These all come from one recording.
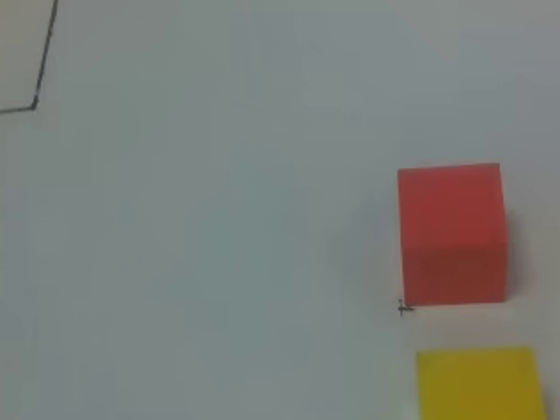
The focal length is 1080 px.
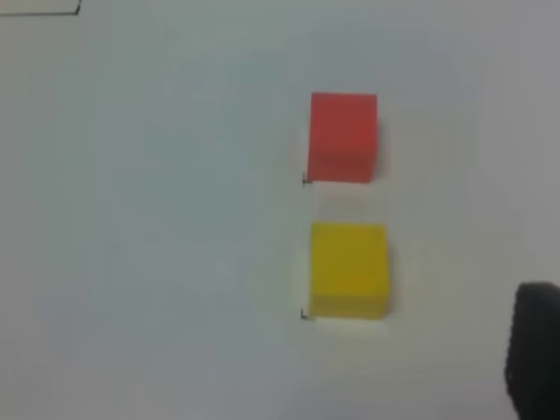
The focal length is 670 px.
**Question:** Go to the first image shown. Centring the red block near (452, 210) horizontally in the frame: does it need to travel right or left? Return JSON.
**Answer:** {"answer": "left"}

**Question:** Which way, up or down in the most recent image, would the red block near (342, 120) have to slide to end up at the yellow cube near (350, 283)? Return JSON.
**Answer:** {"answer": "down"}

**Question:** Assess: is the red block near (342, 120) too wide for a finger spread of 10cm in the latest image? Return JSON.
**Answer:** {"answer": false}

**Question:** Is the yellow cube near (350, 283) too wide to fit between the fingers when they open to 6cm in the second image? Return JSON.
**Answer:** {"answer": false}

